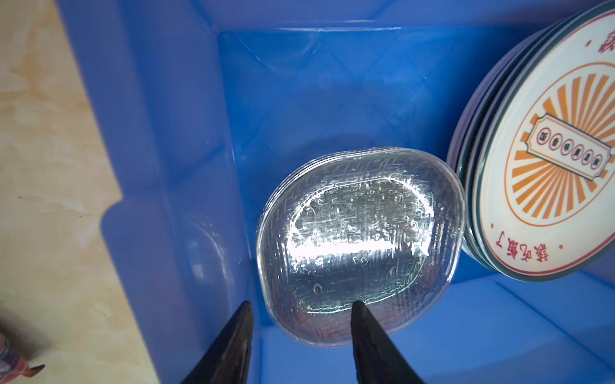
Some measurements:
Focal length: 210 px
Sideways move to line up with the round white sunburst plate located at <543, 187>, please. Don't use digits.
One hundred ninety-two millimetres to the right
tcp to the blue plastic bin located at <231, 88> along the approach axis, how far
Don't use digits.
Eighty-nine millimetres
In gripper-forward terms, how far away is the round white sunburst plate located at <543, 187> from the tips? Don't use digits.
Eighty-eight millimetres
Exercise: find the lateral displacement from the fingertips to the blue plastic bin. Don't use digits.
Forty-four millimetres to the left
